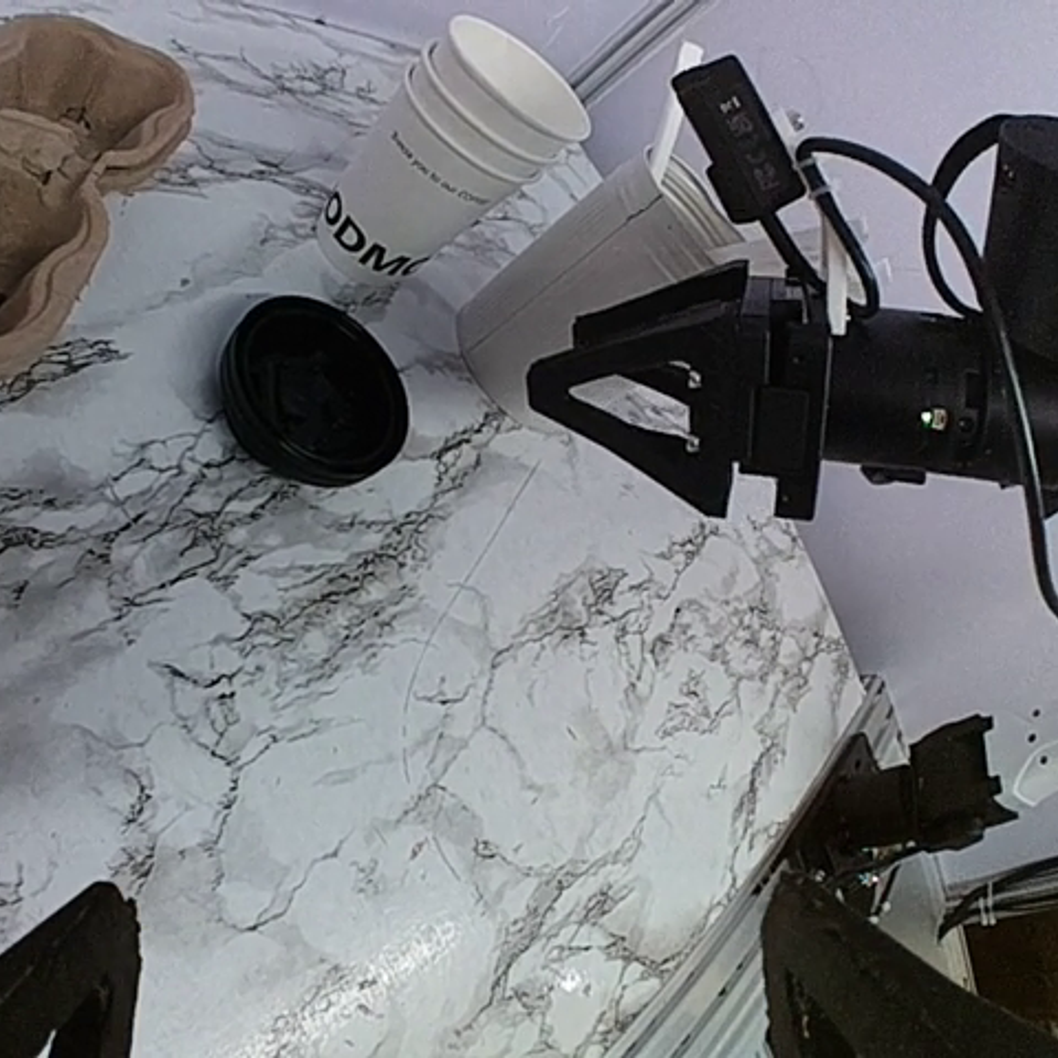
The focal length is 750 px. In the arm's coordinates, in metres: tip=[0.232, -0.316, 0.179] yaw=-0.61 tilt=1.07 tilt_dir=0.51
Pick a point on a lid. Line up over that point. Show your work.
Lid: pixel (311, 391)
Going straight down, the gripper lands at: (133, 897)
Offset right in the picture ≈ 0.048 m
Offset up in the picture ≈ 0.221 m
Picture right, in the arm's axes = (cos(yaw), sin(yaw)) = (cos(-0.61), sin(-0.61)) = (0.820, -0.573)
Picture up, in the arm's axes = (-sin(yaw), cos(yaw)) = (0.573, 0.820)
Move = offset right * picture right + offset up * picture up = 0.048 * (0.820, -0.573) + 0.221 * (0.573, 0.820) = (0.166, 0.154) m
Goal = tip + move = (0.232, -0.316) + (0.166, 0.154) = (0.398, -0.162) m
Distance to move = sqrt(0.166^2 + 0.154^2) = 0.226 m
Lined up to begin with (within 0.02 m)? 0.226 >= 0.02, so no
